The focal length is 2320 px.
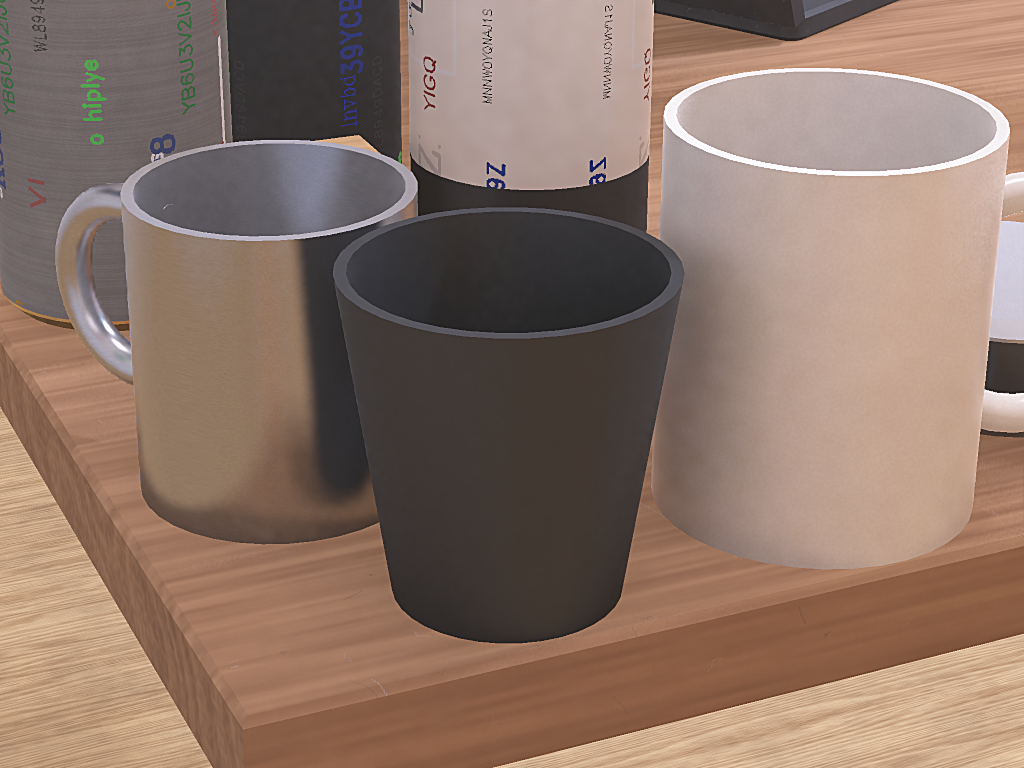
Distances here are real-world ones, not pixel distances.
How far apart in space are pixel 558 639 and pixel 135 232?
143 mm

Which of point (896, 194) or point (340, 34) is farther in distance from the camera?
point (340, 34)

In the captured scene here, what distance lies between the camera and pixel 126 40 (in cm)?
66.5

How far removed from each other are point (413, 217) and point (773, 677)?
0.469 feet

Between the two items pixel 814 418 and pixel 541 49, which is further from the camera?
pixel 541 49

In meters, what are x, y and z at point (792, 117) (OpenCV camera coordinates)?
(0.074, -0.070, 0.609)

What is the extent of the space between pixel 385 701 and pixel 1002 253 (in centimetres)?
25.1

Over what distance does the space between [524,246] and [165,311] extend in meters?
0.089

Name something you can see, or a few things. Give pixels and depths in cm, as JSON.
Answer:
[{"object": "mug", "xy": [239, 330], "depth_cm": 56.0}]

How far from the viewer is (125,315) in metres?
0.699

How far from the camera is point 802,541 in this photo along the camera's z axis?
571 mm

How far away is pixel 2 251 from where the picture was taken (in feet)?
2.329

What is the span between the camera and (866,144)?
0.610 meters

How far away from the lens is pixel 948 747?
218.0 centimetres

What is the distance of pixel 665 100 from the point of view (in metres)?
0.916

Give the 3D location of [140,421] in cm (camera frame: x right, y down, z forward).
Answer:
(-9.5, 1.0, 59.4)

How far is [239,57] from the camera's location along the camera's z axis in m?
0.779

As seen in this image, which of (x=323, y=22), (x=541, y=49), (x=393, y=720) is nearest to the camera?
(x=393, y=720)
